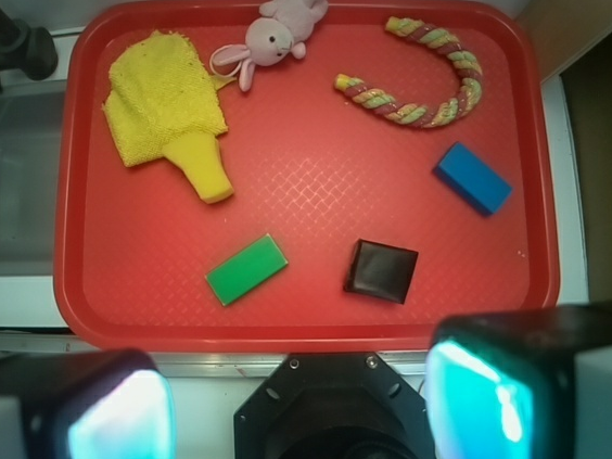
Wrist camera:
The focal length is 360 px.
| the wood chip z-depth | not in view |
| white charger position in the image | can't see any white charger |
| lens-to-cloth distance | 11.1 in |
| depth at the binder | not in view |
